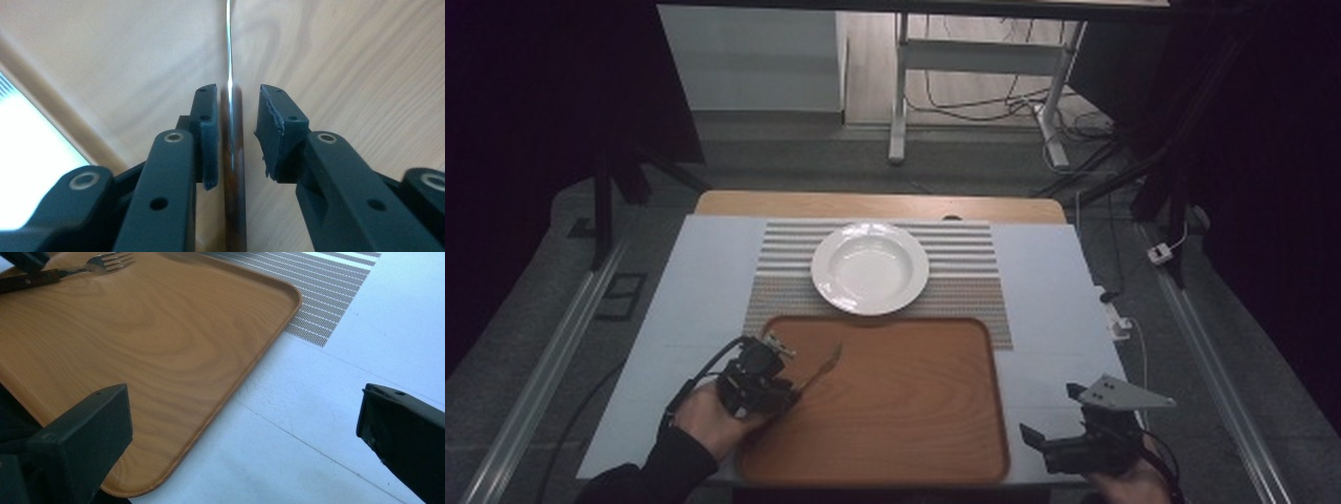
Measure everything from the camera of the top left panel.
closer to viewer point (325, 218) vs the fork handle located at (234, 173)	point (325, 218)
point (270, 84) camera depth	12.6 cm
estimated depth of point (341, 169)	6.3 cm
